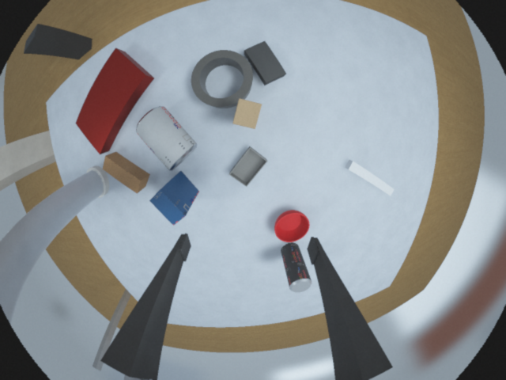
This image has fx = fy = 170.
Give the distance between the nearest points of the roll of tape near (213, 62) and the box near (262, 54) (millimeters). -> roughly 10 mm
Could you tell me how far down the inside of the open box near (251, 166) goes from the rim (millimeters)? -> roughly 19 mm
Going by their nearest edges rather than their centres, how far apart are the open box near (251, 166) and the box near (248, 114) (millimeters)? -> roughly 41 mm
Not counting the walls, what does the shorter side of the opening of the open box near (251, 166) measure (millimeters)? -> roughly 41 mm
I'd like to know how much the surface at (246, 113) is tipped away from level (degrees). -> roughly 0 deg
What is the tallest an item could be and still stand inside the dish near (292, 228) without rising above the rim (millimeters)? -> roughly 30 mm
